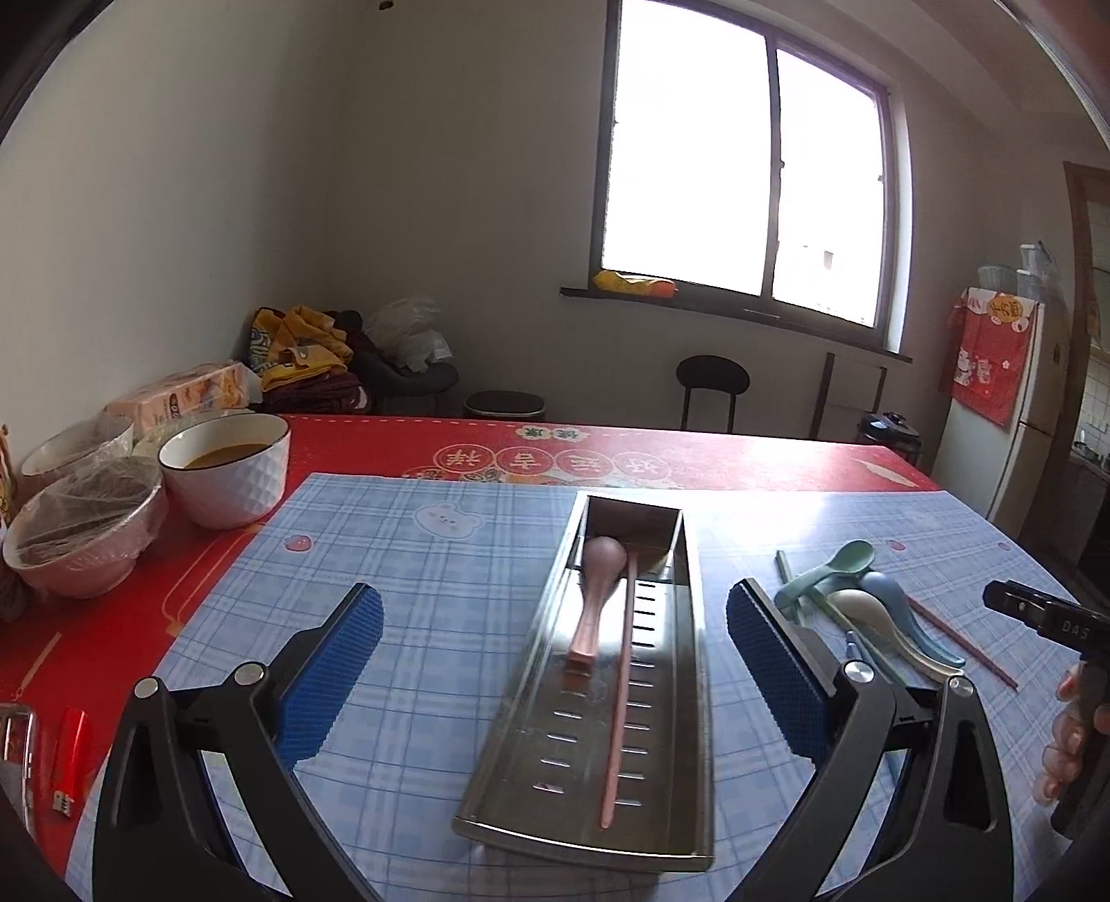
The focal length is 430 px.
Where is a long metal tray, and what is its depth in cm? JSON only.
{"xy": [538, 784], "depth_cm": 16.1}
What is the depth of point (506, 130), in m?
1.021
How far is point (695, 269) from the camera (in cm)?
135.9
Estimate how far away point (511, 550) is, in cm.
34.3
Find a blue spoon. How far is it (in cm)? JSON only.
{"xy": [876, 583], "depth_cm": 28.4}
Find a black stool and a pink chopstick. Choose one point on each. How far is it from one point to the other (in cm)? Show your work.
Black stool: pixel (483, 405), depth ≈ 118.4 cm
Pink chopstick: pixel (630, 596), depth ≈ 29.0 cm
Gap across the image ≈ 35.3 cm
Depth gap = 118.4 − 29.0 = 89.4 cm
Total distance = √(gap across the image² + depth gap²) = √(35.3² + 89.4²) = 96.1 cm
